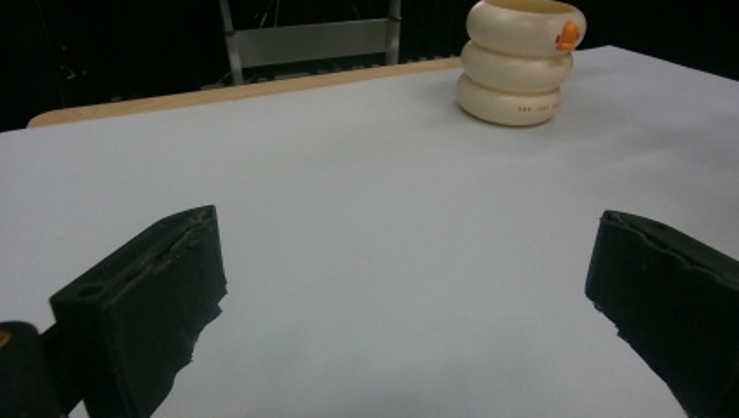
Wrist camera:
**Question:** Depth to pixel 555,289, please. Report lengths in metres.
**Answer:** about 0.205 m

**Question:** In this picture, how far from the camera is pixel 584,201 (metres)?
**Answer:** about 0.272 m

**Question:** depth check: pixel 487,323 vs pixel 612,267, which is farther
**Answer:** pixel 487,323

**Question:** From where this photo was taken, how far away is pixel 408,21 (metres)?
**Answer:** about 2.213 m

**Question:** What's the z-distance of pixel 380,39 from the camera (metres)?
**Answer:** about 1.800 m

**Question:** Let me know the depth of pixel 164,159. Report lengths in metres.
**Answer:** about 0.303 m

